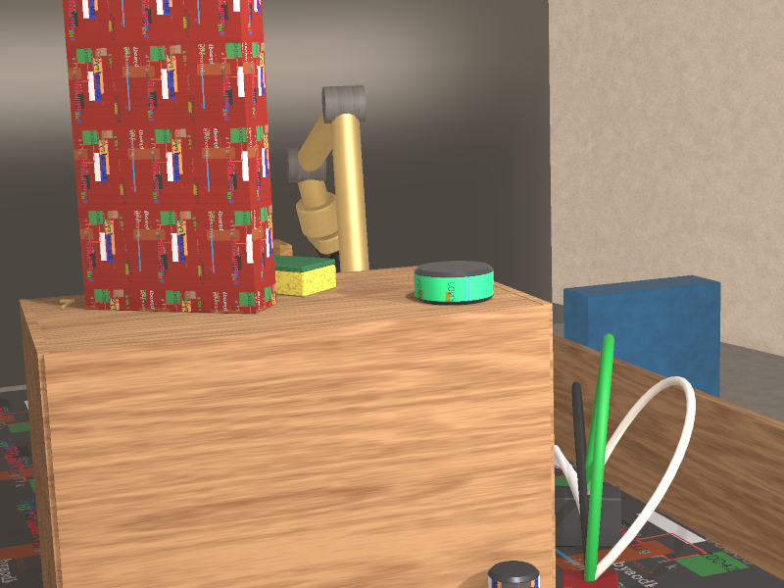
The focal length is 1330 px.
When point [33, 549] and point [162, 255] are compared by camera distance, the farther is point [33, 549].
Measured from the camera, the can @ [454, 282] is 1.4 m away.
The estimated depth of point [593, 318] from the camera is 4.7 m.
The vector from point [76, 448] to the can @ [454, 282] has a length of 0.4 m.
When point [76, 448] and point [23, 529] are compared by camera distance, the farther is point [23, 529].
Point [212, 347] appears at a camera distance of 1.3 m.
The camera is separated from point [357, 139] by 2.0 m.
